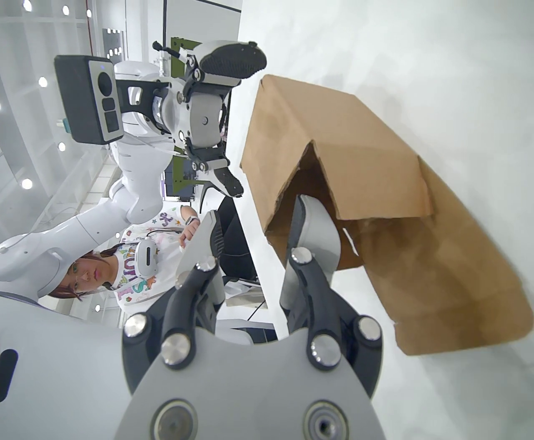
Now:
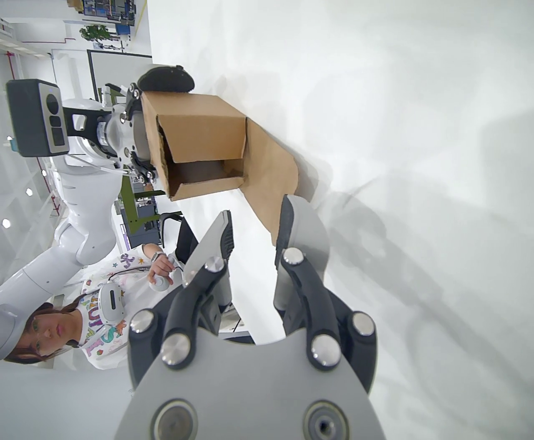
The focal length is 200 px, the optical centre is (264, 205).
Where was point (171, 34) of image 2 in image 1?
out of view
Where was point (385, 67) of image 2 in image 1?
out of view
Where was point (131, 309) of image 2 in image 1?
[162, 268]
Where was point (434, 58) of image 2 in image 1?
out of view
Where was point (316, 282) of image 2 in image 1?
on the gripper
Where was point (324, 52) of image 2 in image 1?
out of view
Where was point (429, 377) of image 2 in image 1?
out of view
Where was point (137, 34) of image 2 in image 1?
out of view
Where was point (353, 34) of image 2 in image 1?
out of view
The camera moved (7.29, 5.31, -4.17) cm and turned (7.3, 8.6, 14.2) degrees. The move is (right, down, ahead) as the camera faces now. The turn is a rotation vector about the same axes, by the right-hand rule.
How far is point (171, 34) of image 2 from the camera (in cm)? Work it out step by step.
Match in image 1: out of view, so can't triangulate
Depth ≈ 34.4 cm
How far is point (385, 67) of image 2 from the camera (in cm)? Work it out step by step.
Match in image 1: out of view, so can't triangulate
Depth ≈ 8.5 cm
